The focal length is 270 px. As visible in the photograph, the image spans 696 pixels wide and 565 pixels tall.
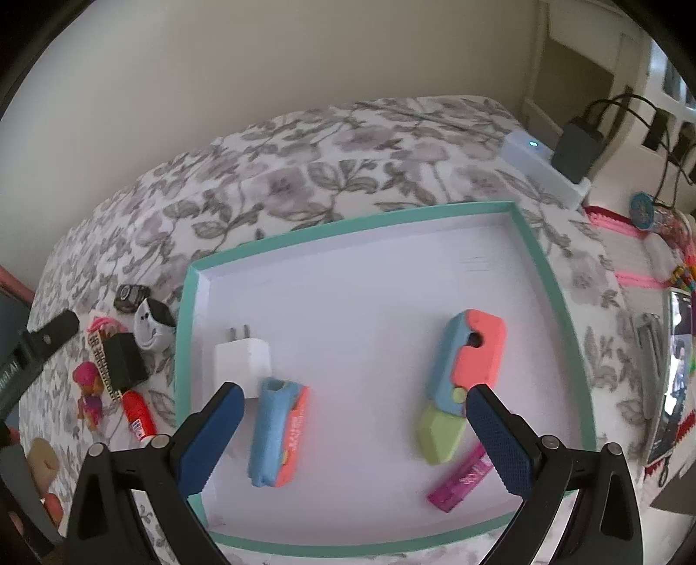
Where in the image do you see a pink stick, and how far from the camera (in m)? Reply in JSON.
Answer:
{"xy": [459, 480], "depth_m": 0.133}

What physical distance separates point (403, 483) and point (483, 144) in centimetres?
36.3

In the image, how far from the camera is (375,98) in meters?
0.355

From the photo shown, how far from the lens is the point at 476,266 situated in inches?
7.84

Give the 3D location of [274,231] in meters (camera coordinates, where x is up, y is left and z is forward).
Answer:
(0.072, 0.075, 0.243)

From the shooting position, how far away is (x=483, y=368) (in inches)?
5.89

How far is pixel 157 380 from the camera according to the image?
0.665 feet

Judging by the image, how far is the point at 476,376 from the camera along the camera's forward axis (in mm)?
149

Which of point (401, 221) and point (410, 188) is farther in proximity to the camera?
point (410, 188)

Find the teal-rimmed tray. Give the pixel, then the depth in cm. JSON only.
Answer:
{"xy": [553, 278], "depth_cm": 15.8}

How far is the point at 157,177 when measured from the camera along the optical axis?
35.2 centimetres

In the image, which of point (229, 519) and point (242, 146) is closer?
point (229, 519)

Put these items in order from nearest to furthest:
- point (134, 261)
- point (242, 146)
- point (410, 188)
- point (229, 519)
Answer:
point (229, 519) → point (410, 188) → point (134, 261) → point (242, 146)

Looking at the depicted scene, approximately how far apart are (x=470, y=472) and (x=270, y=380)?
0.141 metres

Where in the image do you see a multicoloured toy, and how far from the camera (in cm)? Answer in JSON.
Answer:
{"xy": [466, 374], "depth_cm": 15.1}

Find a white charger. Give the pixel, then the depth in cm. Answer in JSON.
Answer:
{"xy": [242, 363], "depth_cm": 16.6}

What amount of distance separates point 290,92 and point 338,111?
0.351 feet

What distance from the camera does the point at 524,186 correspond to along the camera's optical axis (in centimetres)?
22.9

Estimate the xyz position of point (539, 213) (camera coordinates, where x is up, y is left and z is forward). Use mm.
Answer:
(96, -191, 214)

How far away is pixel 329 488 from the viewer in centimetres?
15.2

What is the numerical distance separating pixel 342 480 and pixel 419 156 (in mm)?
314
